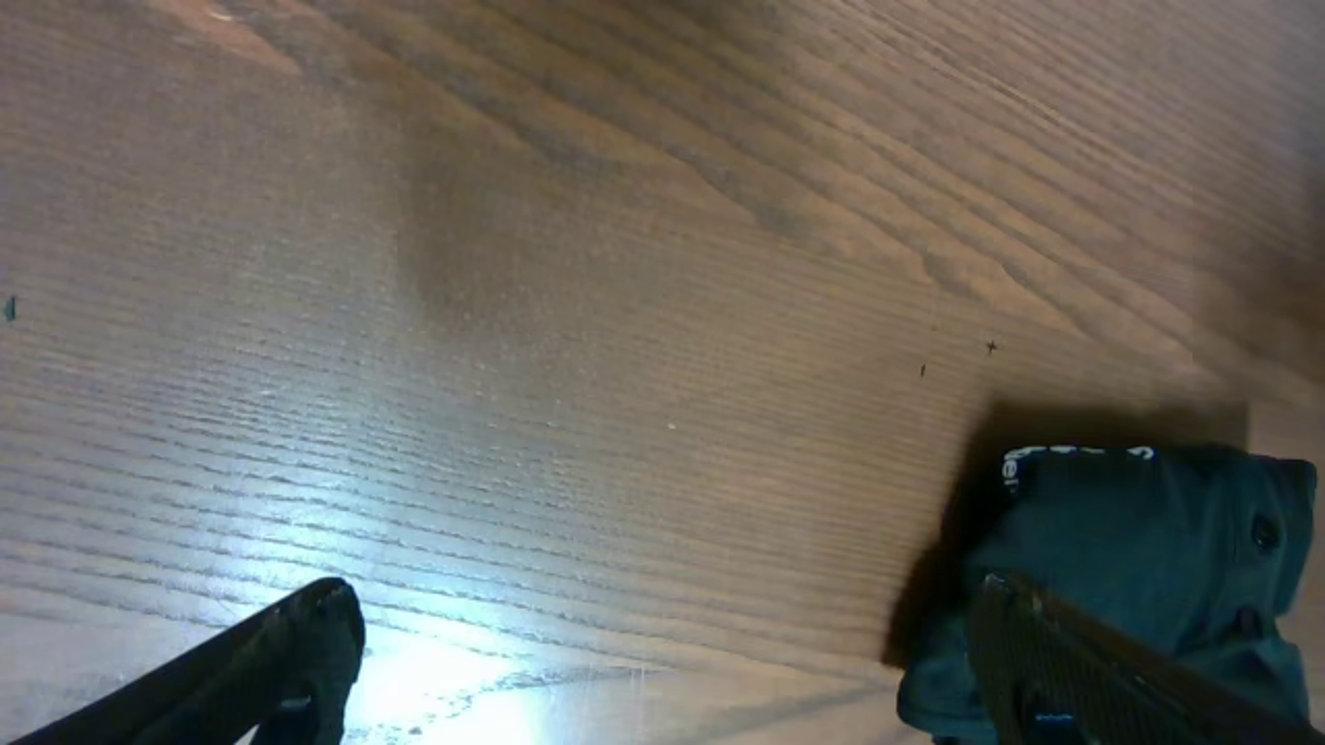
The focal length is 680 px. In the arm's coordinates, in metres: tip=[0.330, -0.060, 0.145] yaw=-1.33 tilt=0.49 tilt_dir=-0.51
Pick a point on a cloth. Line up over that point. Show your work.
Cloth: at (1156, 530)
Spot straight below the gripper: (518, 422)
Offset right in the picture ≈ 0.273 m
Offset up in the picture ≈ -0.057 m
Picture right, in the arm's axes = (cos(yaw), sin(yaw)) = (cos(-1.33), sin(-1.33)) = (0.238, -0.971)
Picture up, in the arm's axes = (-sin(yaw), cos(yaw)) = (0.971, 0.238)
Move = offset right × picture right + offset up × picture up = 0.273 × (0.238, -0.971) + (-0.057) × (0.971, 0.238) = (0.010, -0.279) m
Goal = tip + move = (0.330, -0.060) + (0.010, -0.279) = (0.340, -0.339) m
Length of the move = √(0.010² + (-0.279)²) = 0.279 m
Lined up before the move (within 0.02 m)? 0.279 ≥ 0.02, so no
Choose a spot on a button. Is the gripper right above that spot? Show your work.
Button: at (1263, 528)
Spot straight below the gripper: (518, 422)
Offset right in the picture ≈ 0.325 m
Offset up in the picture ≈ -0.057 m
Picture right, in the arm's axes = (cos(yaw), sin(yaw)) = (cos(-1.33), sin(-1.33)) = (0.238, -0.971)
Picture up, in the arm's axes = (-sin(yaw), cos(yaw)) = (0.971, 0.238)
Move = offset right × picture right + offset up × picture up = 0.325 × (0.238, -0.971) + (-0.057) × (0.971, 0.238) = (0.022, -0.329) m
Goal = tip + move = (0.330, -0.060) + (0.022, -0.329) = (0.352, -0.389) m
Length of the move = √(0.022² + (-0.329)²) = 0.330 m
Lined up (within 0.02 m)? 0.330 ≥ 0.02, so no
